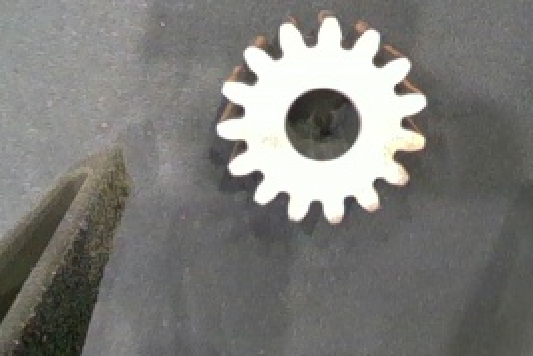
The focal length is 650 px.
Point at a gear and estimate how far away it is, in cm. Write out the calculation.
Pixel: (323, 66)
Edges: (287, 192), (365, 27)
Size in the image = √((365 − 287)² + (192 − 27)²) = 183 px
Real size ≈ 3.7 cm
Depth = focal length × real size / size in the image = 650 × 3.7 / 183 = 13.1 cm
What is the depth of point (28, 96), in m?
0.152
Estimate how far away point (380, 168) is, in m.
0.134
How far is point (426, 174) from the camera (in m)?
0.162
